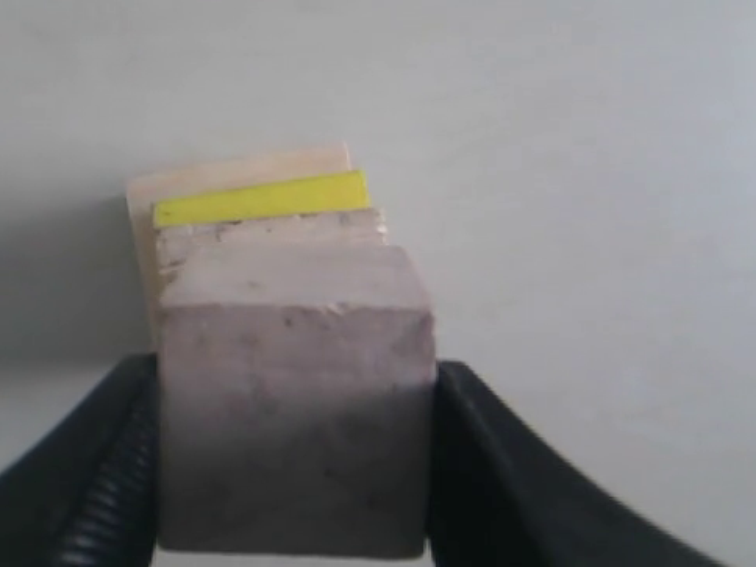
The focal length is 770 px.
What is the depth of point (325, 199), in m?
0.22
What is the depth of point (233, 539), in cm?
7.0
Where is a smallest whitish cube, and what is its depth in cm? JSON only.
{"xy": [299, 370], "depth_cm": 10.7}
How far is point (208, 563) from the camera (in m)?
0.07
